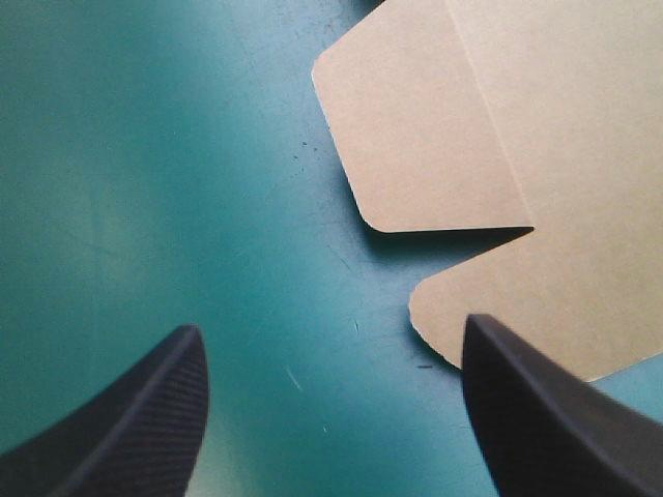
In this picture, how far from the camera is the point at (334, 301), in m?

0.357

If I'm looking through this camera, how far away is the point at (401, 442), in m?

0.322

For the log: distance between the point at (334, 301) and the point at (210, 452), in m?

0.125

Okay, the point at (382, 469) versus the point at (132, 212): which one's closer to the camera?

point at (382, 469)

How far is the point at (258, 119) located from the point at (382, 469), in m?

0.271

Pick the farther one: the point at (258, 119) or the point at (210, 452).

point at (258, 119)

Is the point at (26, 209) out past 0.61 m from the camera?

no

